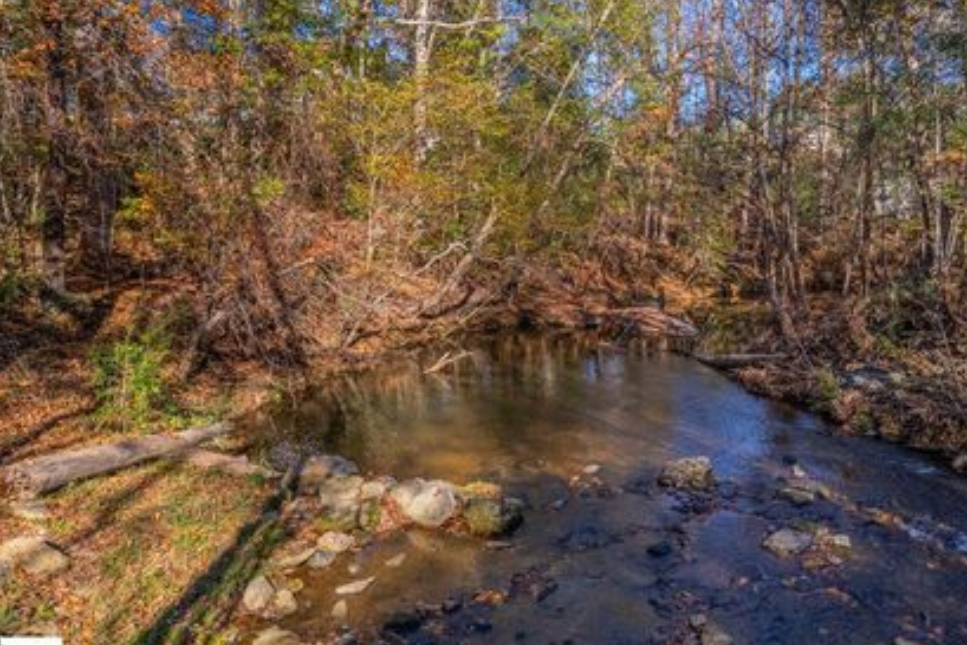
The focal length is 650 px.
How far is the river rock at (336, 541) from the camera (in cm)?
605.5
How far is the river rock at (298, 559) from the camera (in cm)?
573.8
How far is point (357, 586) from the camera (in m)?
5.439
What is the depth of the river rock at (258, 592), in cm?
513.9
